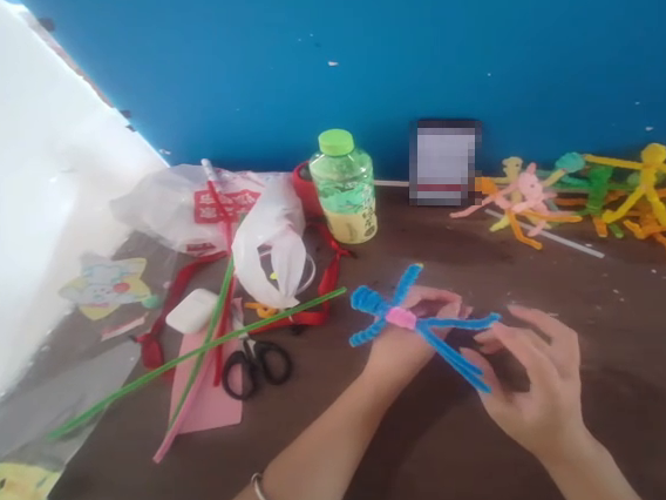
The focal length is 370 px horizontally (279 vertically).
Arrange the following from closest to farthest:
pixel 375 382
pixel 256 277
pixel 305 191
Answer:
pixel 375 382
pixel 256 277
pixel 305 191

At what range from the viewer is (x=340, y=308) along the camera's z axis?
42.9cm

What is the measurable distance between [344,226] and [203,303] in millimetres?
191

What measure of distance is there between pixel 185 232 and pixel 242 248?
129mm

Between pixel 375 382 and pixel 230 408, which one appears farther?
pixel 230 408

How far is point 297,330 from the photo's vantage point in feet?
1.426

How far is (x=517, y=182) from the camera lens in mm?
433

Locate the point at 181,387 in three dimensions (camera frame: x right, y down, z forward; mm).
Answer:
(-141, 166, 417)

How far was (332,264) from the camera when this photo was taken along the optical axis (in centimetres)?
47.2

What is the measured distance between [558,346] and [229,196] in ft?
1.319

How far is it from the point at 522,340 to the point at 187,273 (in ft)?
1.245

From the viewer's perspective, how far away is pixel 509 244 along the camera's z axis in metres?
0.459

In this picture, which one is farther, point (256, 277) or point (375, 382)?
point (256, 277)

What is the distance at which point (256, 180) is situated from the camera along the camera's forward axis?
0.476m

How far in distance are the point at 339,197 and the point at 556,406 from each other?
10.56 inches

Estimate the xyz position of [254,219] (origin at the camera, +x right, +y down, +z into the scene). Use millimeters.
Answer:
(-83, -44, 406)

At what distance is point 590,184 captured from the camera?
1.424 feet

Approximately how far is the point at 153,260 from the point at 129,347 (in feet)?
0.392

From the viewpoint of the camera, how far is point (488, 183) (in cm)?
45.0

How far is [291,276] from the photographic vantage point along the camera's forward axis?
1.466ft

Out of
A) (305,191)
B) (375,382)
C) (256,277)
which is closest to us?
(375,382)

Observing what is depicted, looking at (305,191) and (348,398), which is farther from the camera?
(305,191)

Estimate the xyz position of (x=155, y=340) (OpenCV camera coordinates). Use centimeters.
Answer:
(-18.6, 12.1, 45.2)
